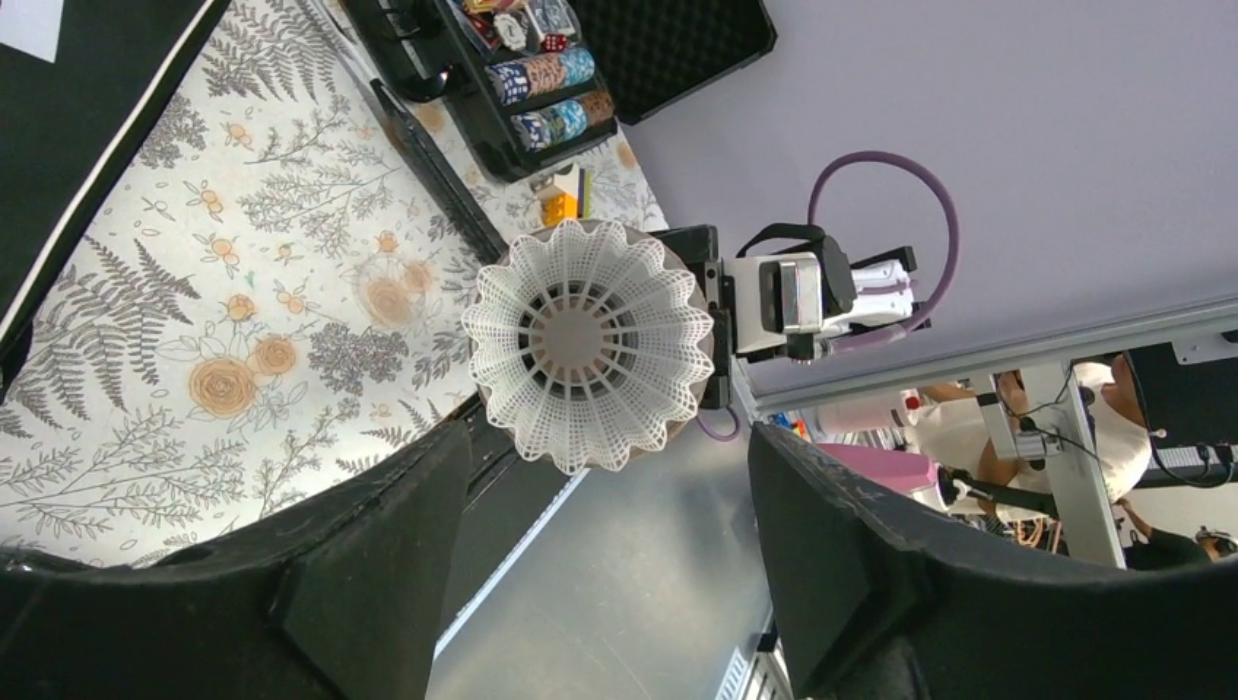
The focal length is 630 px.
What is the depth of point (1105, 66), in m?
0.644
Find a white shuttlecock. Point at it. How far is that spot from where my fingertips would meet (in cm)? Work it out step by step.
Where the fingertips would meet: pixel (612, 435), depth ≈ 14.9 cm
White shuttlecock: pixel (586, 328), depth ≈ 18.3 cm
Forward = object depth − fingertip depth = 18.3 − 14.9 = 3.4 cm
Right of the fingertips ≈ -0.8 cm
Down from the fingertips ≈ -2.7 cm
Distance = √(forward² + right² + down²) = √(3.4² + (-0.8)² + (-2.7)²) = 4.4 cm
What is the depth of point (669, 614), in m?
0.715
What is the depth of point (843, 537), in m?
0.088
